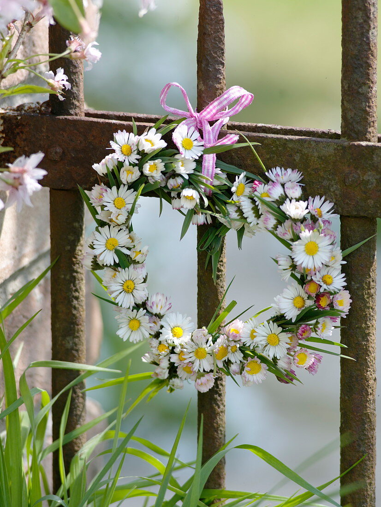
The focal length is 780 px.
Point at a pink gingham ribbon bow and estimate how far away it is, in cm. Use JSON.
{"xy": [207, 117], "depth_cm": 43.2}
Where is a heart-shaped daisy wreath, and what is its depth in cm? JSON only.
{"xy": [223, 215], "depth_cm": 43.2}
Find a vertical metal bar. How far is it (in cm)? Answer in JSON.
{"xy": [65, 268], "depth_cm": 47.5}
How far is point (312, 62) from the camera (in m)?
0.634
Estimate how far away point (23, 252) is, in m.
0.555
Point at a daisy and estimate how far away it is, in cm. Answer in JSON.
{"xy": [128, 288], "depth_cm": 44.5}
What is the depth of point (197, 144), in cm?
42.8
